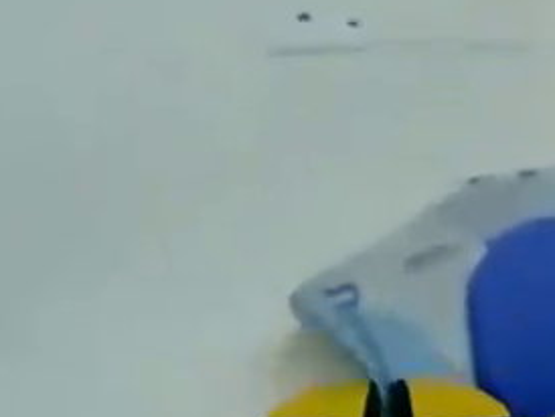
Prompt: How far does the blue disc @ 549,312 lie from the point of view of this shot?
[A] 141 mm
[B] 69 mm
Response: A

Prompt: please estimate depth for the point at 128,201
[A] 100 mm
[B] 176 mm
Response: B

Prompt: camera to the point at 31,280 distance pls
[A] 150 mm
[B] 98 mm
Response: A

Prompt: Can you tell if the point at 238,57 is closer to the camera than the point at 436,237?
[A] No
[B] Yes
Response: A

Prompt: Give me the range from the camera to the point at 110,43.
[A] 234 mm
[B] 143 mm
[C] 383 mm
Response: A

